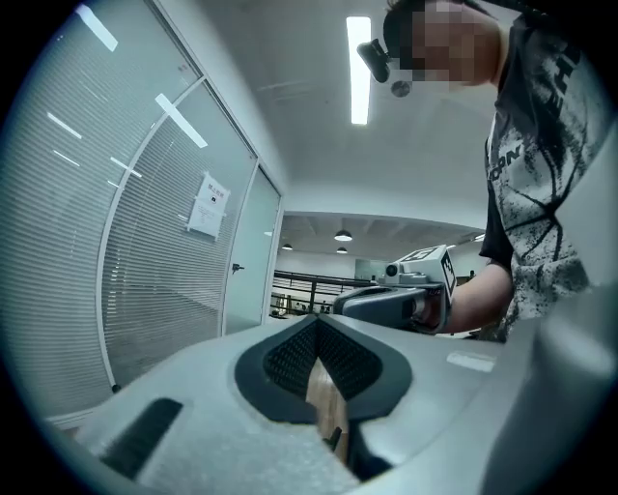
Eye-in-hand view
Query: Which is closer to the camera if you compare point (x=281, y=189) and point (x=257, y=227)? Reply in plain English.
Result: Looks like point (x=257, y=227).
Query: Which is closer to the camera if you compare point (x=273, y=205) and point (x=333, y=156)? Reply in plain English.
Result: Looks like point (x=273, y=205).
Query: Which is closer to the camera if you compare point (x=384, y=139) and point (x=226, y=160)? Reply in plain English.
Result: Looks like point (x=226, y=160).
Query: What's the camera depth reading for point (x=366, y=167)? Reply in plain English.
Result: Somewhere near 2.65 meters.
